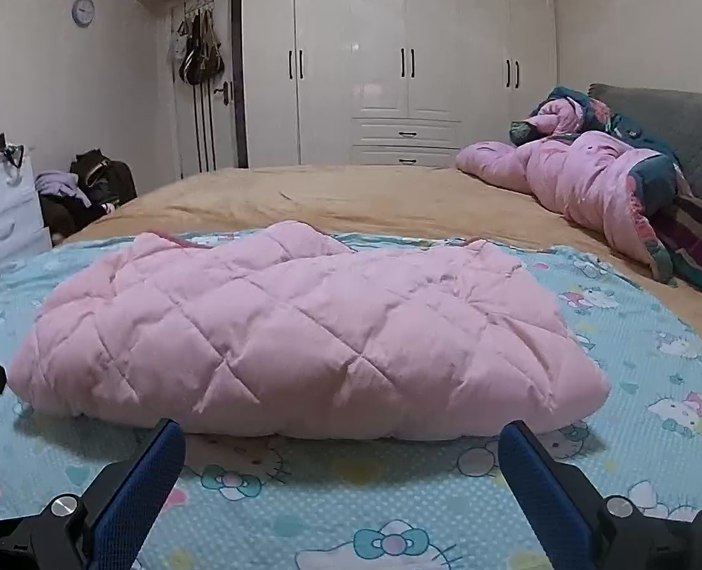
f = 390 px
Find the distance between the spot at 159,171 and the camera.
1) 6.7 m 2) 14.1 m 3) 3.2 m
=> 3
Of the spot at 115,184 and the spot at 533,333, which sits deeper in the scene?
1) the spot at 533,333 2) the spot at 115,184
=> 2
dist the spot at 552,125 to the spot at 257,28?
1) 0.8 m 2) 3.6 m 3) 1.3 m 4) 2.2 m
=> 4
From the camera, how far is the spot at 340,102?
1) 2.6 m 2) 1.3 m
=> 1
Could you figure out which of the spot at 231,549 and the spot at 257,28 is farther away?
1) the spot at 231,549 2) the spot at 257,28
=> 2
